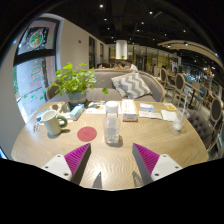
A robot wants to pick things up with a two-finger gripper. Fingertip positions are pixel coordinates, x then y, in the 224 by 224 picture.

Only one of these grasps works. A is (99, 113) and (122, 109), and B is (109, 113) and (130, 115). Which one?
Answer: A

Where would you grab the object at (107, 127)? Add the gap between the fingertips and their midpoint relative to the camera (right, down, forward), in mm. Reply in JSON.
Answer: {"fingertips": [[99, 112], [124, 113]], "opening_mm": 81, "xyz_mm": [-1, 4, 276]}

